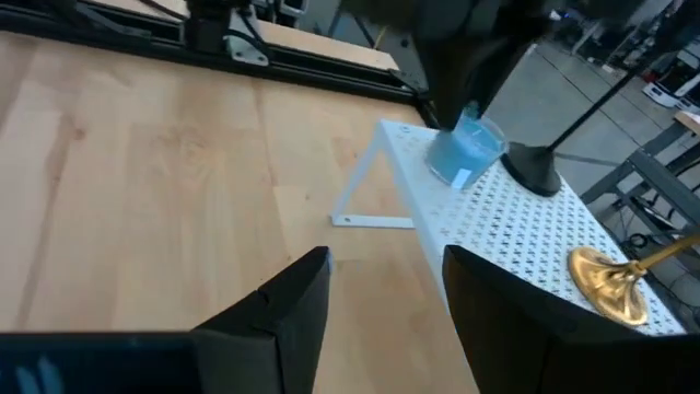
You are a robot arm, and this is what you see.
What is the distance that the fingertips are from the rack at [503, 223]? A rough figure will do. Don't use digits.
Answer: Eight inches.
